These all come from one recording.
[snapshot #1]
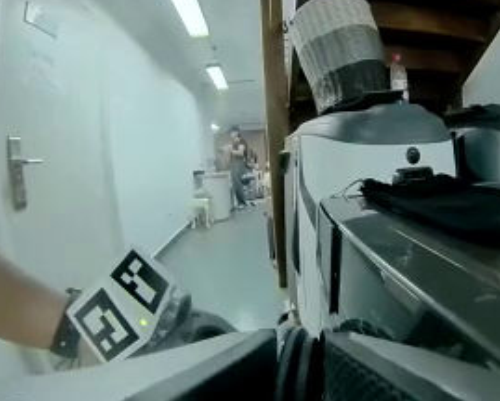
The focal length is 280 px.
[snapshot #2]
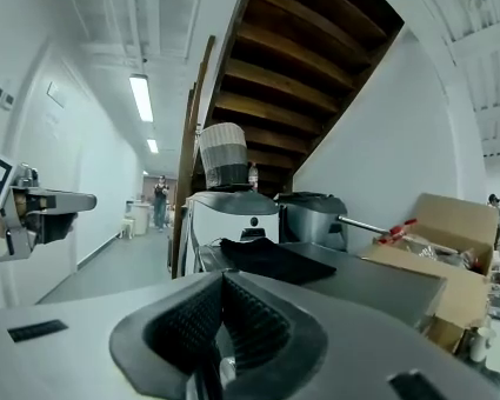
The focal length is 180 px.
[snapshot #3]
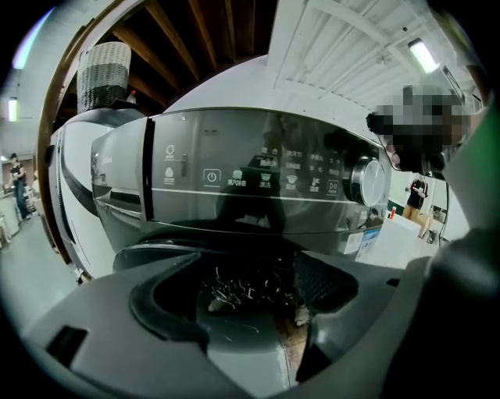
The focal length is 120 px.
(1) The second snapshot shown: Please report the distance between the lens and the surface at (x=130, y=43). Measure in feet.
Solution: Around 3.3 feet.
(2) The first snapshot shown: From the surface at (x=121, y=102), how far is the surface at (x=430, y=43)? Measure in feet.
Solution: Around 7.7 feet.
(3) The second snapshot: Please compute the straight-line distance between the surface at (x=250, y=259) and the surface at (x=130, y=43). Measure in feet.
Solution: Around 6.4 feet.
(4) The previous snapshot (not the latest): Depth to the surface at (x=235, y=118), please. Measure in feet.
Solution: Around 4.9 feet.
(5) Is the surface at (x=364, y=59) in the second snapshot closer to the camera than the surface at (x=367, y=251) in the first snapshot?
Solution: No.
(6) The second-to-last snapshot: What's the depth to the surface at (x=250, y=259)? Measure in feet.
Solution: Around 1.8 feet.
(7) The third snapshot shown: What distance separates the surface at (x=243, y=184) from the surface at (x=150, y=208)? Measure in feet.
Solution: Around 0.4 feet.
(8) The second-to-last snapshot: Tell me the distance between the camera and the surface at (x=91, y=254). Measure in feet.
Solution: Around 6.1 feet.
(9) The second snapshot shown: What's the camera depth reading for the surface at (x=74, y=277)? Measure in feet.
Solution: Around 4.4 feet.
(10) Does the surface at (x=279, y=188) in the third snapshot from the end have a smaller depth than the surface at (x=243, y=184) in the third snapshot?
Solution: No.
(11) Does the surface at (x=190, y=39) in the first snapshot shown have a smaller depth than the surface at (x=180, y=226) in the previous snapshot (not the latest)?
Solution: No.
